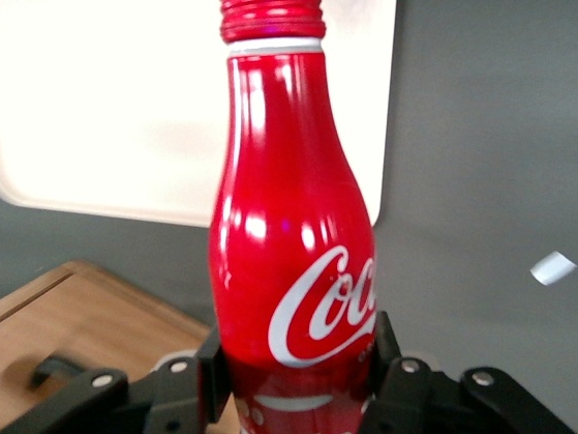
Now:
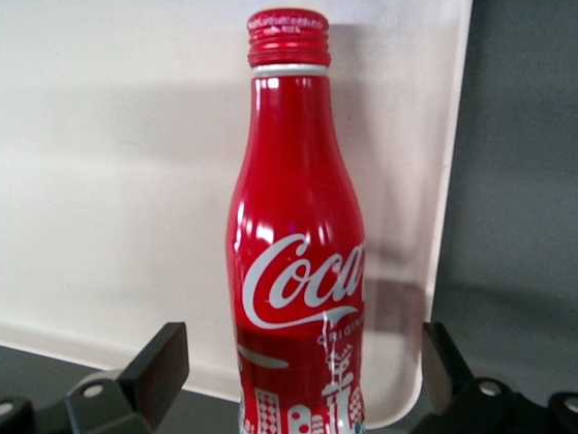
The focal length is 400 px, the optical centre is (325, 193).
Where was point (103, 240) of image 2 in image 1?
[178, 144]
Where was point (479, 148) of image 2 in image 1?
[401, 75]
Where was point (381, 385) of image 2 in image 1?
hidden
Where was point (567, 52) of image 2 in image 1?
[442, 23]
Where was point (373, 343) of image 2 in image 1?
hidden
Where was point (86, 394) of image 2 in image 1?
on the gripper
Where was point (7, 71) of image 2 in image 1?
[120, 36]
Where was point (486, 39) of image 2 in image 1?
[403, 16]
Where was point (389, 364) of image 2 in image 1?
hidden
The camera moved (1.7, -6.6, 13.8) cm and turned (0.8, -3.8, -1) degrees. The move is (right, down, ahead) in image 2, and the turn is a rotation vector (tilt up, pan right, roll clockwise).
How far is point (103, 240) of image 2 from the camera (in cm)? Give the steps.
Match in image 1: (178, 144)
Lens distortion: small
Without the rotation = (178, 144) rotated by (-0.8, 3.8, 1) degrees = (208, 148)
Shift in x = 208 - 103 = 105 px
Pixels from centre = 208 - 325 = -117 px
Depth = (focal length × move right - pixels from centre × move ahead) / shift = (400 × 1.7 - (-117) × 13.8) / 105 = (680 - (-1614.6)) / 105 = 2294.6 / 105 = 21.9 cm
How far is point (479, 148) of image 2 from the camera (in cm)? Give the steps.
Match in image 1: (401, 75)
Lens distortion: small
Without the rotation = (401, 75) rotated by (-0.8, 3.8, 1) degrees = (431, 81)
Shift in y = 81 - 148 = -67 px
Pixels from centre = 81 - 193 = -112 px
Depth = (focal length × move down - pixels from centre × move ahead) / shift = (400 × (-6.6) - (-112) × 13.8) / (-67) = (-2640 - (-1545.6)) / (-67) = -1094.4 / (-67) = 16.3 cm
